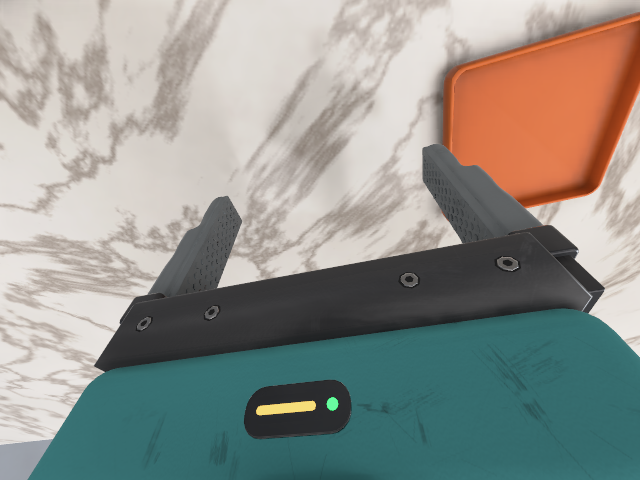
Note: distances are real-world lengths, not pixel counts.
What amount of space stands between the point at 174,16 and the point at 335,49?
4.30 inches

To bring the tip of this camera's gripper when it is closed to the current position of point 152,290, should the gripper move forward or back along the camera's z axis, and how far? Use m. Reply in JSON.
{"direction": "back", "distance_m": 0.048}

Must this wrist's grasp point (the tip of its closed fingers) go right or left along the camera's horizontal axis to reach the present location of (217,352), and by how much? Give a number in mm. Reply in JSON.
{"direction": "left", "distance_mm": 26}

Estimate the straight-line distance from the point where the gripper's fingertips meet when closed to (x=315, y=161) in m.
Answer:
0.09

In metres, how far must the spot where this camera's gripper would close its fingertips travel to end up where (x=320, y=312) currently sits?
0.10

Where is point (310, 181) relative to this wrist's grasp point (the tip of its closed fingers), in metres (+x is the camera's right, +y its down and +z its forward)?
(-0.011, -0.024, 0.092)

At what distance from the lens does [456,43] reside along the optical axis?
0.18m

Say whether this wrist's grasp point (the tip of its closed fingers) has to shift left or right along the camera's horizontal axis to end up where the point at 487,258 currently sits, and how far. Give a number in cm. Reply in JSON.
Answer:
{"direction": "right", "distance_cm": 3.6}

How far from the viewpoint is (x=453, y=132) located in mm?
213

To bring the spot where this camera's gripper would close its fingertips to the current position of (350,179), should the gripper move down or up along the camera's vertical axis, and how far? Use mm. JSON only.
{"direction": "up", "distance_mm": 26}

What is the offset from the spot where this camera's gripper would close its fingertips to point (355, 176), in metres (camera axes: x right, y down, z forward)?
(0.031, -0.028, 0.089)

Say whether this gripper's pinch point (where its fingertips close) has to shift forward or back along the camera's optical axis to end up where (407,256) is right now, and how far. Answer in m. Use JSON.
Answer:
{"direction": "back", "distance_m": 0.085}

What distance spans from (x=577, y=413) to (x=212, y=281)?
0.12 metres

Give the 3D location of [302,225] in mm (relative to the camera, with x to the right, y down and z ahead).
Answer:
(-18, -15, 271)

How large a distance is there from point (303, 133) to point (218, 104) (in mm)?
70

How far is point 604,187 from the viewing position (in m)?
0.24

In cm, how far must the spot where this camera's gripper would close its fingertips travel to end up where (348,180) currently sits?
9.8

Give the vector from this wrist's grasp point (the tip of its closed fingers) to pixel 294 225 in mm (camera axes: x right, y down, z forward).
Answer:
(-29, 15, 121)

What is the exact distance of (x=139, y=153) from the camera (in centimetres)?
22.6

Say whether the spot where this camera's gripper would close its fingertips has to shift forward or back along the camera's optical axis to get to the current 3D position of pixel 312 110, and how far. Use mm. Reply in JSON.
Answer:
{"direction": "forward", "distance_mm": 56}
